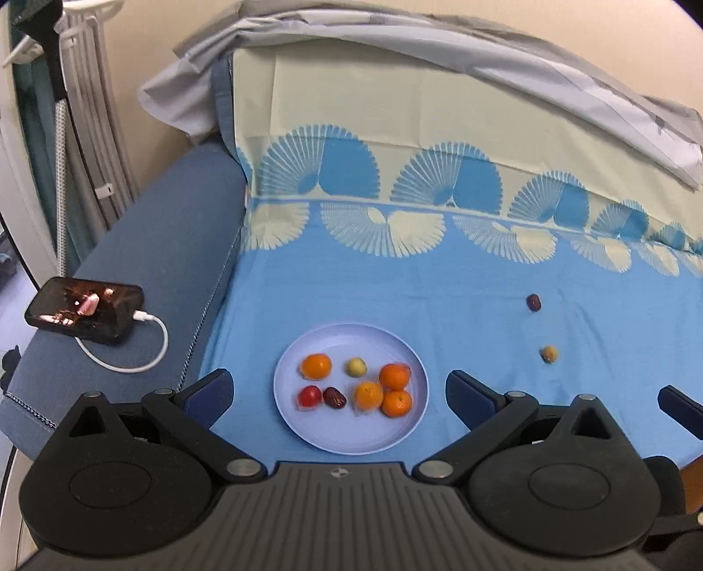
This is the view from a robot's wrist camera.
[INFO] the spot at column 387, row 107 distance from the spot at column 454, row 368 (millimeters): 521
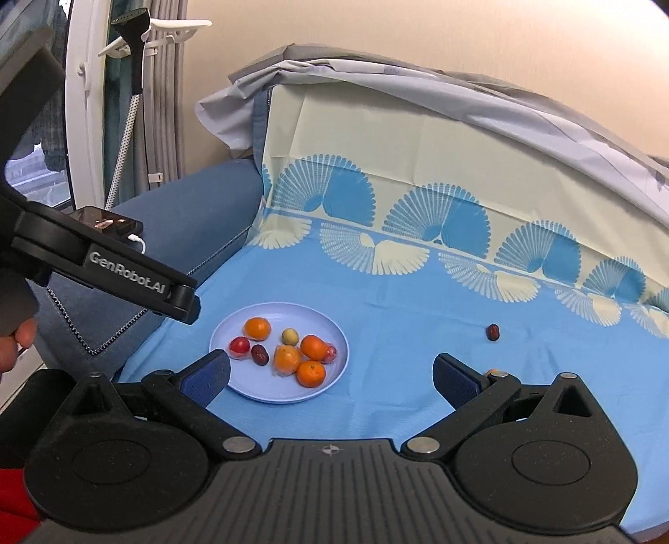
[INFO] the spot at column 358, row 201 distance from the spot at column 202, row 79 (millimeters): 767
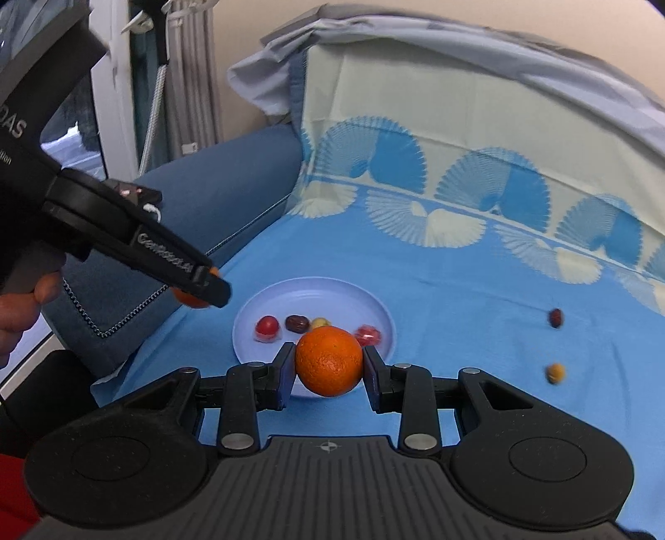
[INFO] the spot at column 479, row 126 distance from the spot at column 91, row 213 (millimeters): 691
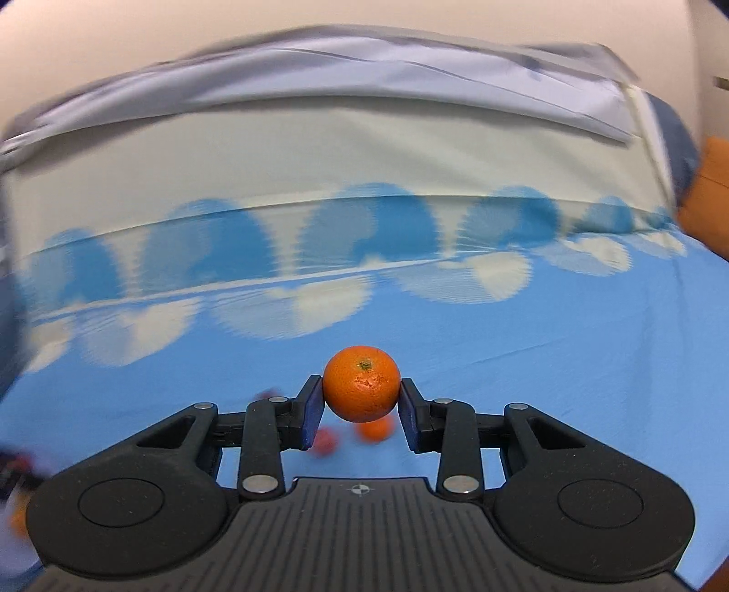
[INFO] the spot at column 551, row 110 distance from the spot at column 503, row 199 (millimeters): 238
